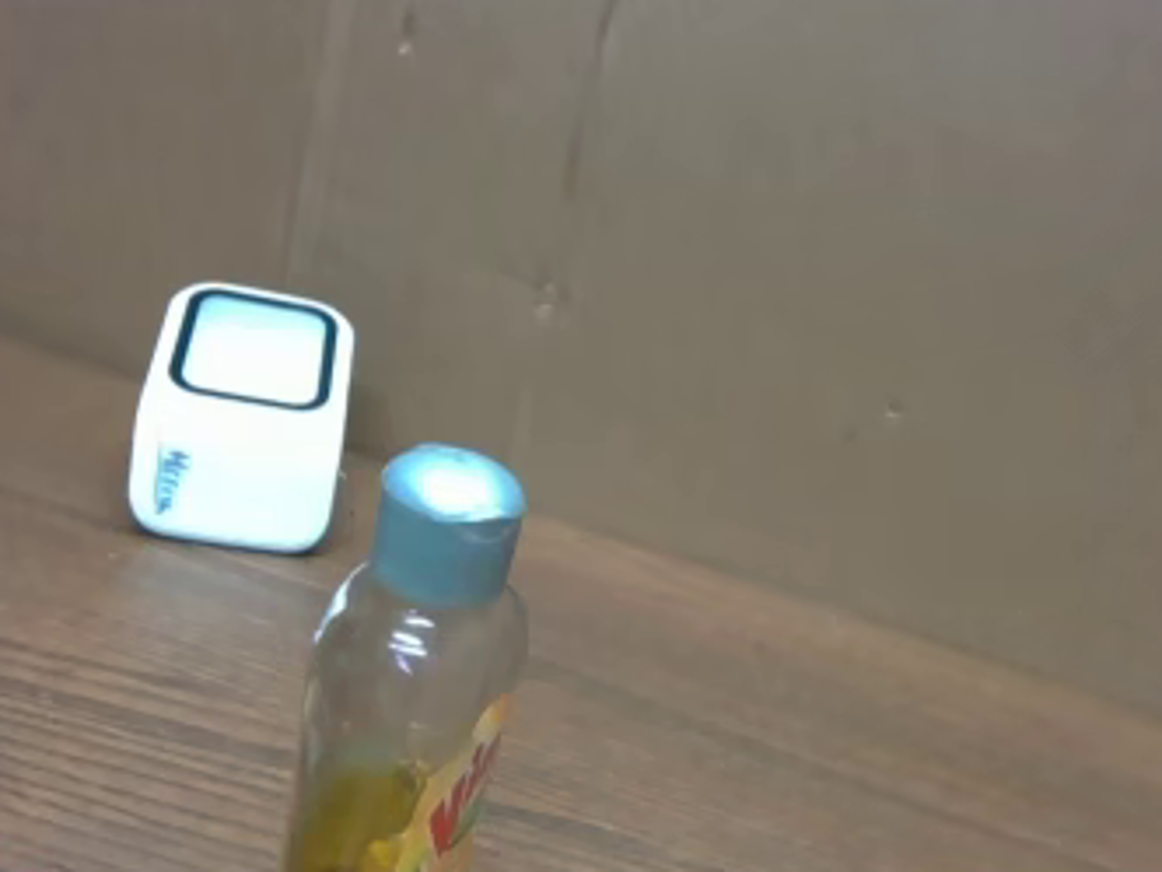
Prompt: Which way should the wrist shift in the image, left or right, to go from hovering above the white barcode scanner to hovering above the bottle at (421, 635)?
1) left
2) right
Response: 2

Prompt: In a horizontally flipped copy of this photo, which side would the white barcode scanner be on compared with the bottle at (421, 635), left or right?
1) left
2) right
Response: 2

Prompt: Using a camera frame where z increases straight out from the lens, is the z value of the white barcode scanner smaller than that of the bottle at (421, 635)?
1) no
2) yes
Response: 1

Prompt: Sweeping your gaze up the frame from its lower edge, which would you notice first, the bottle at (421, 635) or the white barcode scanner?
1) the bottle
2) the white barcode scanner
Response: 1

